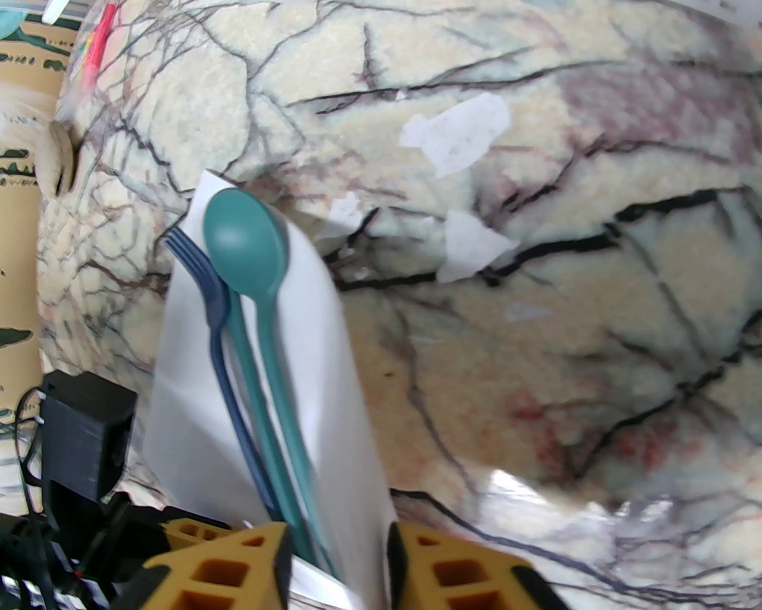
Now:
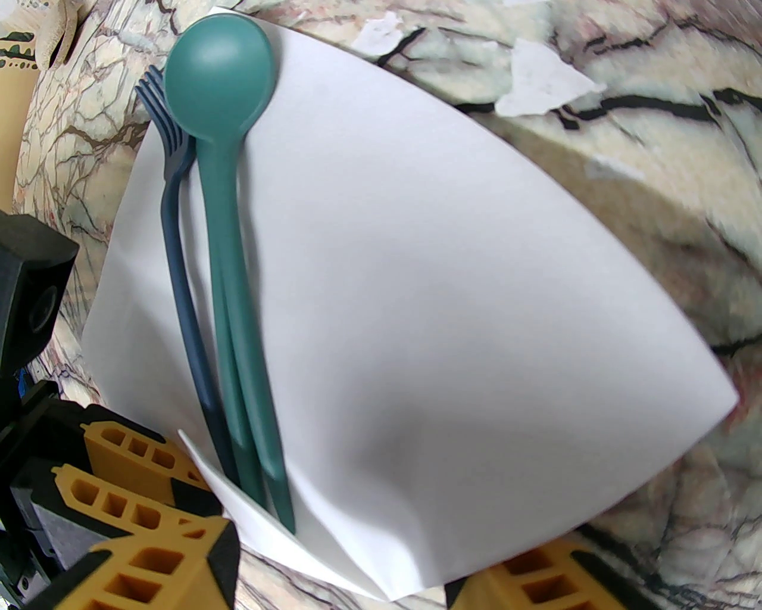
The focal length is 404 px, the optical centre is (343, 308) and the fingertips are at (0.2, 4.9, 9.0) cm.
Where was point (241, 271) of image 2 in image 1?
[288, 403]
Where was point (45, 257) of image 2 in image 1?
[119, 416]
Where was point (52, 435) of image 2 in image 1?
[138, 536]
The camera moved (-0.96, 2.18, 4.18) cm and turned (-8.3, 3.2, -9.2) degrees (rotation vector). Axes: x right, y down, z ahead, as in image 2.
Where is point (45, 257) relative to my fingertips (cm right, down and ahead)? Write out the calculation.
Same point in image 1: (119, 416)
Lens distortion: too large to triangulate
Estimated depth ≈ 9.1 cm
Right of the camera ≈ -8.8 cm
Down from the camera ≈ -1.5 cm
From the fingertips = (right, down, depth) - fingertips = (-8.8, -1.5, 9.1) - (0.2, 4.9, 9.0) = (-9.0, -6.4, 0.1) cm
Between the fingers? no
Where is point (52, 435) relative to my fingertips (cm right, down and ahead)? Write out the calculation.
Same point in image 1: (138, 536)
Lens distortion: too large to triangulate
Estimated depth ≈ 12.4 cm
Right of the camera ≈ -12.1 cm
Down from the camera ≈ 5.2 cm
From the fingertips = (right, down, depth) - fingertips = (-12.1, 5.2, 12.4) - (0.2, 4.9, 9.0) = (-12.3, 0.3, 3.4) cm
Between the fingers? no
